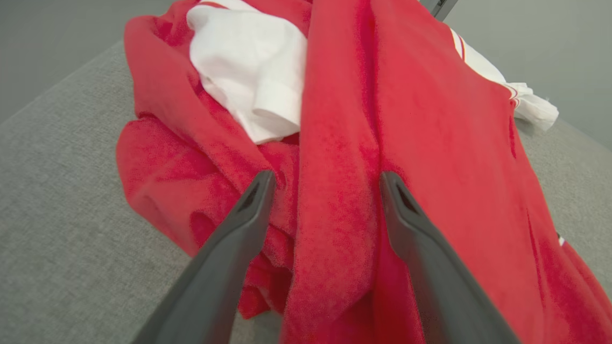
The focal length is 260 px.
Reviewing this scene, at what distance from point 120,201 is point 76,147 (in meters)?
0.043

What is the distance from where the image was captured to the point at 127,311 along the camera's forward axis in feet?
0.351

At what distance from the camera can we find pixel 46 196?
12.4 cm

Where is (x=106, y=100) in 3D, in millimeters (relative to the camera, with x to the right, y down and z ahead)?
(-116, -42, 154)

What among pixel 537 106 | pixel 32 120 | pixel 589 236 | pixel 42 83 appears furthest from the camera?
pixel 42 83

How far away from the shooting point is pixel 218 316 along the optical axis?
2.52 inches

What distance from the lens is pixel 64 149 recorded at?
0.136 meters

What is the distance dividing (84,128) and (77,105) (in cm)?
2.0

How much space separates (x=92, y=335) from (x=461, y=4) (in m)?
0.625

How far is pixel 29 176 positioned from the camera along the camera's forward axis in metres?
0.128

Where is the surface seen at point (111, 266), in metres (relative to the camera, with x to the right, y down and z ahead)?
(-0.083, 0.040, 0.113)

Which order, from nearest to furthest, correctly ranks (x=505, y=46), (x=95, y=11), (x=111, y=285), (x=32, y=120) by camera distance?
1. (x=111, y=285)
2. (x=32, y=120)
3. (x=505, y=46)
4. (x=95, y=11)

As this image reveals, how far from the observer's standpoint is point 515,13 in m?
0.421

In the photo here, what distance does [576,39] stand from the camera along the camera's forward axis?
40.5 cm

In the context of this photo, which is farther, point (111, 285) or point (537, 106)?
point (537, 106)

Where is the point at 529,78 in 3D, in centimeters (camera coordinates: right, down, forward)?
(44.7, -18.6, 48.8)

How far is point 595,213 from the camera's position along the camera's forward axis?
7.06 inches

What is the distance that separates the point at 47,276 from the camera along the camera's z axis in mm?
109

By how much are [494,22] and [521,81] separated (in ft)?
0.455

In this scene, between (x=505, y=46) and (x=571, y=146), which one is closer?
(x=571, y=146)

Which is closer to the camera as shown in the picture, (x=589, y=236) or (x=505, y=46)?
(x=589, y=236)

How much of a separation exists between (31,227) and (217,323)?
11.6 centimetres

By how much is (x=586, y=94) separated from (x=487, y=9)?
0.858 feet
